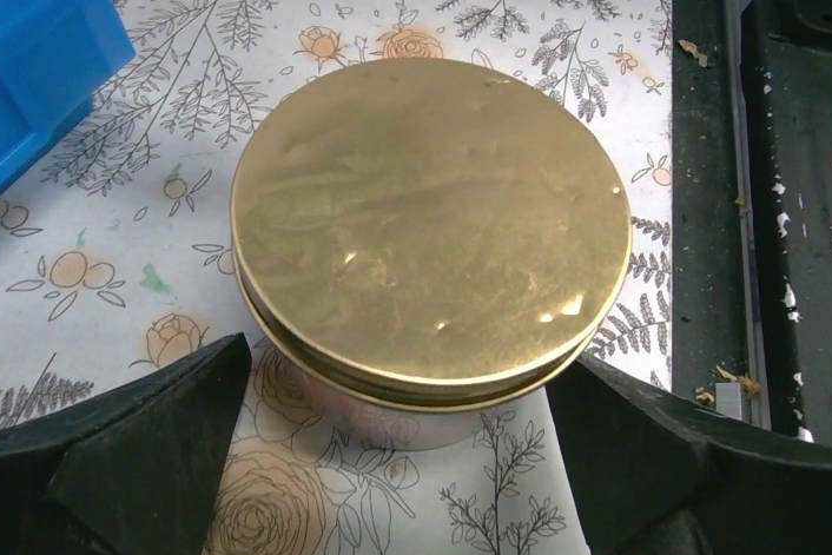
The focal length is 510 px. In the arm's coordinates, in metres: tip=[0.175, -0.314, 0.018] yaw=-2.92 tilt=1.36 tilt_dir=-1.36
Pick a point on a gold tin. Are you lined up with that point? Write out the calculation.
Gold tin: at (428, 206)
Going straight down, the gripper lands at: (391, 351)
Gap right in the image ≈ 0.004 m
Gap up in the image ≈ 0.007 m
Image right, in the arm's axes = (cos(yaw), sin(yaw)) = (cos(-2.92), sin(-2.92)) = (-0.976, -0.220)
Image up, in the arm's axes = (-sin(yaw), cos(yaw)) = (0.220, -0.976)
Move = gap right × image right + gap up × image up = 0.004 × (-0.976, -0.220) + 0.007 × (0.220, -0.976) = (-0.002, -0.008) m
Target = tip + move = (0.175, -0.314) + (-0.002, -0.008) = (0.173, -0.322) m
Distance to move = √((-0.002)² + (-0.008)²) = 0.008 m
Lined up (within 0.02 m)? 0.008 < 0.02, so yes
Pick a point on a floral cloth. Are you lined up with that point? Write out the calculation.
Floral cloth: at (78, 288)
Going straight down, the gripper lands at: (391, 351)
Gap right in the image ≈ -0.099 m
Gap up in the image ≈ 0.020 m
Image right, in the arm's axes = (cos(yaw), sin(yaw)) = (cos(-2.92), sin(-2.92)) = (-0.976, -0.220)
Image up, in the arm's axes = (-sin(yaw), cos(yaw)) = (0.220, -0.976)
Move = gap right × image right + gap up × image up = -0.099 × (-0.976, -0.220) + 0.020 × (0.220, -0.976) = (0.101, 0.002) m
Target = tip + move = (0.175, -0.314) + (0.101, 0.002) = (0.276, -0.312) m
Distance to move = √(0.101² + 0.002²) = 0.101 m
Lined up (within 0.02 m)? 0.101 ≥ 0.02, so no
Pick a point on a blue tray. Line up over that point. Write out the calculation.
Blue tray: at (1, 70)
Going straight down, the gripper lands at: (391, 351)
Gap right in the image ≈ -0.107 m
Gap up in the image ≈ 0.060 m
Image right, in the arm's axes = (cos(yaw), sin(yaw)) = (cos(-2.92), sin(-2.92)) = (-0.976, -0.220)
Image up, in the arm's axes = (-sin(yaw), cos(yaw)) = (0.220, -0.976)
Move = gap right × image right + gap up × image up = -0.107 × (-0.976, -0.220) + 0.060 × (0.220, -0.976) = (0.118, -0.035) m
Target = tip + move = (0.175, -0.314) + (0.118, -0.035) = (0.293, -0.349) m
Distance to move = √(0.118² + (-0.035)²) = 0.123 m
Lined up to begin with (within 0.02 m)? 0.123 ≥ 0.02, so no
